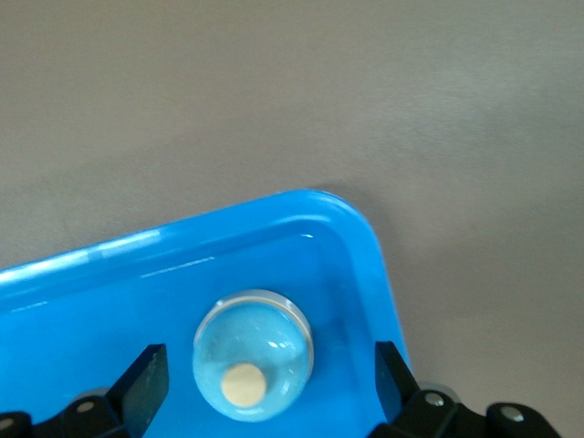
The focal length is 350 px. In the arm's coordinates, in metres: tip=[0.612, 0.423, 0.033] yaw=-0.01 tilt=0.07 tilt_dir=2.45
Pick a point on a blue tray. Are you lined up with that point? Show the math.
Blue tray: at (82, 310)
Spot straight below the gripper: (271, 345)
Error right in the picture ≈ -0.112 m
Error up in the picture ≈ 0.007 m
Picture right, in the arm's axes = (cos(yaw), sin(yaw)) = (cos(-0.01), sin(-0.01)) = (1.000, -0.010)
Picture up, in the arm's axes = (-sin(yaw), cos(yaw)) = (0.010, 1.000)
Move = error right · picture right + error up · picture up = -0.112 · (1.000, -0.010) + 0.007 · (0.010, 1.000) = (-0.112, 0.008) m
New position = tip + move = (0.612, 0.423) + (-0.112, 0.008) = (0.500, 0.431) m
Length of the move = √((-0.112)² + 0.008²) = 0.112 m
Lined up (within 0.02 m)? 0.112 ≥ 0.02, so no
